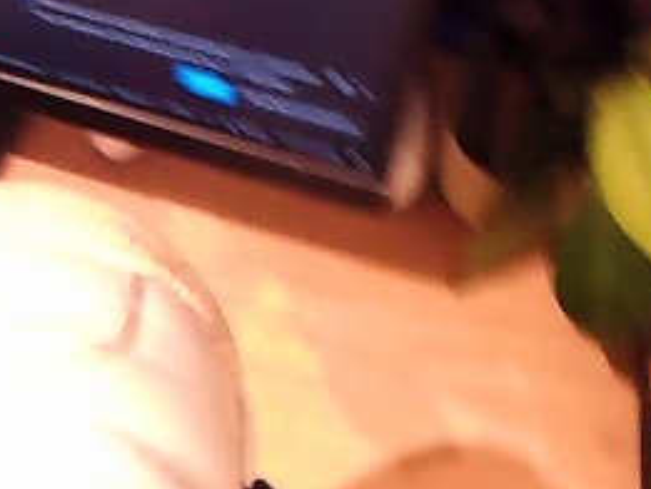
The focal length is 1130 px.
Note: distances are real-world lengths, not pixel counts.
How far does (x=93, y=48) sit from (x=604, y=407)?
10.21 inches

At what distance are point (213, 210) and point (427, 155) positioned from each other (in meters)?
0.10

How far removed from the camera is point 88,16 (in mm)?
363

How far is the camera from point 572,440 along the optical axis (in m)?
0.48

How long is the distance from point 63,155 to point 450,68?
18.4 centimetres

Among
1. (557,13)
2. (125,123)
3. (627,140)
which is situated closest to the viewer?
(627,140)

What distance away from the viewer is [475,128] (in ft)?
1.61

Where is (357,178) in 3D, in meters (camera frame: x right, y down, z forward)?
(0.011, -0.022, 0.386)

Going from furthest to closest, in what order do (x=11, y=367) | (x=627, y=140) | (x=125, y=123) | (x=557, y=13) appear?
1. (x=557, y=13)
2. (x=125, y=123)
3. (x=627, y=140)
4. (x=11, y=367)

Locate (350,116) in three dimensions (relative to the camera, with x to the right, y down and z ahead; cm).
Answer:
(0.8, -4.1, 36.5)

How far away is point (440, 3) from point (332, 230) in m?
0.20

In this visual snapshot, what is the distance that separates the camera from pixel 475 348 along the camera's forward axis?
497mm

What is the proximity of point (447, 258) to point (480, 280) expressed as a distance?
1.8cm

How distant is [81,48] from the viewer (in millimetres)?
375

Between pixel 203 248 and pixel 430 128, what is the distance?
11.6 cm

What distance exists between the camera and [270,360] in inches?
19.05

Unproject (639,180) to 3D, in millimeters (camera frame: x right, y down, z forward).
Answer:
(91, -18, 346)

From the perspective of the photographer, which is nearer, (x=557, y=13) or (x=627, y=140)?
(x=627, y=140)

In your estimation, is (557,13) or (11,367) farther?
(557,13)

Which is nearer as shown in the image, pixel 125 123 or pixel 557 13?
pixel 125 123

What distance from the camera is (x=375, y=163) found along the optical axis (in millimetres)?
379

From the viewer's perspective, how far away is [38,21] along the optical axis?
371 millimetres

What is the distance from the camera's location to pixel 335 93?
36.0 centimetres
